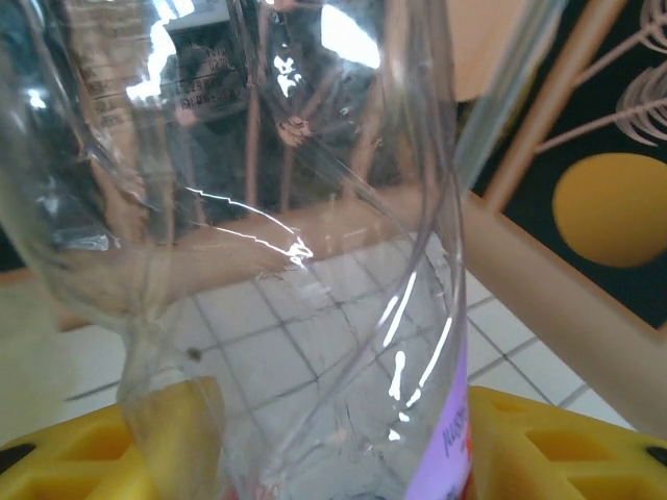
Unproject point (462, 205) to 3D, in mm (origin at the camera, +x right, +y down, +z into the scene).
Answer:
(268, -96, 845)

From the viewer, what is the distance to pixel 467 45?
612 mm

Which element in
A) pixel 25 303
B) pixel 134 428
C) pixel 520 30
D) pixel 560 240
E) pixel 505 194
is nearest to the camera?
pixel 134 428

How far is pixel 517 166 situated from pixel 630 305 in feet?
0.95

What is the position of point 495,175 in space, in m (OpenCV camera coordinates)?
(0.308, -0.144, 0.771)

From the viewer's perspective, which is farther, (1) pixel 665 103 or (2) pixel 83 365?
(1) pixel 665 103

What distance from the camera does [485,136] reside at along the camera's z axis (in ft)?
2.47

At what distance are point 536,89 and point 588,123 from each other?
10.4cm

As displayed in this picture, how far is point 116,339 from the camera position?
53.2cm

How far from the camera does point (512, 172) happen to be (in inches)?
29.23

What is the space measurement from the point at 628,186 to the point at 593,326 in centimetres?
23.6

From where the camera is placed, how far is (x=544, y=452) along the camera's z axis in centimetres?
6.9

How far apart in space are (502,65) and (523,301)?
1.391 feet

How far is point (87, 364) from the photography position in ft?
1.64

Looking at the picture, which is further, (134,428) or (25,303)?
(25,303)

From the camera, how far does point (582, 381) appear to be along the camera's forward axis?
2.136 ft

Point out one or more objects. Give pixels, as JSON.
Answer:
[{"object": "clear bottle", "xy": [292, 207]}]

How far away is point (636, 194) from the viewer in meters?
0.60
